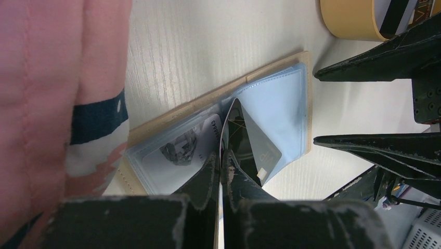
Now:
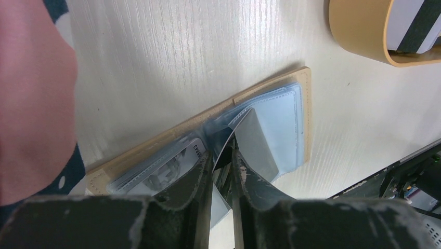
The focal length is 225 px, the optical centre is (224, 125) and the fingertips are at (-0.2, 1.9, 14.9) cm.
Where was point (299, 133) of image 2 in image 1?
[303, 116]
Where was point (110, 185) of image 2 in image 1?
[128, 150]
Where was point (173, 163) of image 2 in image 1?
[190, 134]
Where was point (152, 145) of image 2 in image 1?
[172, 117]
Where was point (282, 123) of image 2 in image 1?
[288, 104]
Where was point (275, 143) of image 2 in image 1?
[282, 126]
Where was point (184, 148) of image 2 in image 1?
[202, 122]
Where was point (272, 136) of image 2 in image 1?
[278, 118]
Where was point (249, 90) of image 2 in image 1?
[260, 70]
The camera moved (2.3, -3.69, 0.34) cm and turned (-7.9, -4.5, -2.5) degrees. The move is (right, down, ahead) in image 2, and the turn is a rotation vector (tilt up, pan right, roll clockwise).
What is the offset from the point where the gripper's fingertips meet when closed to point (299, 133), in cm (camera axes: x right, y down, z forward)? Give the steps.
In image 1: (303, 116)
Lens distortion: small
Without the rotation = (303, 116) rotated by (7.9, 4.5, 2.5) degrees = (326, 88)
Shift in y = 88 − 133 = -45 px
Pixels from centre = 88 − 125 = -37 px
Depth = (focal length × move down − pixels from centre × move ahead) ÷ shift = (225 × (-3.69) − (-37) × 0.34) ÷ (-45) = (-830.25 − (-12.58)) ÷ (-45) = -817.67 ÷ (-45) = 18.2 cm
Right of the camera = (x − centre x) × depth ÷ focal length = (299 − 224) × 18.2 ÷ 225 = 6.1 cm
Down from the camera = (y − centre y) × depth ÷ focal length = (133 − 125) × 18.2 ÷ 225 = 0.6 cm
Offset = (right, down, depth) − fingertips = (6.1, 0.6, 18.2) − (-0.2, 1.9, 14.9) = (6.3, -1.3, 3.3) cm
If I closed now, would that point be between the fingertips? no
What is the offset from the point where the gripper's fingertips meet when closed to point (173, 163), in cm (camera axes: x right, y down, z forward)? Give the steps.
In image 1: (190, 134)
Lens distortion: small
Without the rotation = (190, 134) rotated by (7.9, 4.5, 2.5) degrees = (208, 102)
Shift in y = 102 − 163 = -61 px
Pixels from centre = 102 − 125 = -23 px
Depth = (focal length × move down − pixels from centre × move ahead) ÷ shift = (225 × (-3.69) − (-23) × 0.34) ÷ (-61) = (-830.25 − (-7.82)) ÷ (-61) = -822.43 ÷ (-61) = 13.5 cm
Right of the camera = (x − centre x) × depth ÷ focal length = (173 − 224) × 13.5 ÷ 225 = -3.1 cm
Down from the camera = (y − centre y) × depth ÷ focal length = (163 − 125) × 13.5 ÷ 225 = 2.3 cm
Offset = (right, down, depth) − fingertips = (-3.1, 2.3, 13.5) − (-0.2, 1.9, 14.9) = (-2.9, 0.4, -1.4) cm
If I closed now, would that point be between the fingertips? maybe
